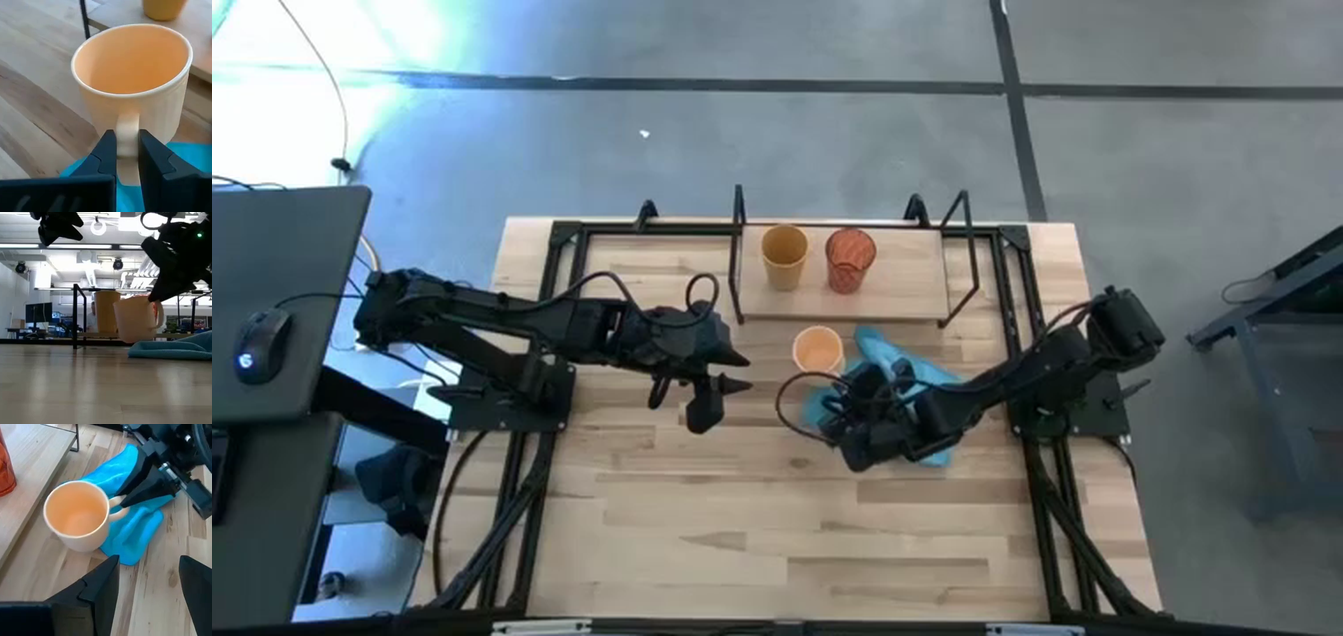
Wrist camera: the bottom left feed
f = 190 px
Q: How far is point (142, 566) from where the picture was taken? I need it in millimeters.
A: 345
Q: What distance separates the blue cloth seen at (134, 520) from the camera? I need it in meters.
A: 0.373
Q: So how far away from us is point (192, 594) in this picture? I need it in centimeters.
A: 8.1
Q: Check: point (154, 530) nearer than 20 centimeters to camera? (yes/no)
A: No.
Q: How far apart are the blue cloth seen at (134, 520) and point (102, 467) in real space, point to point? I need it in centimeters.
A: 17.5
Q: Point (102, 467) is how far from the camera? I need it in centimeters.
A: 46.7
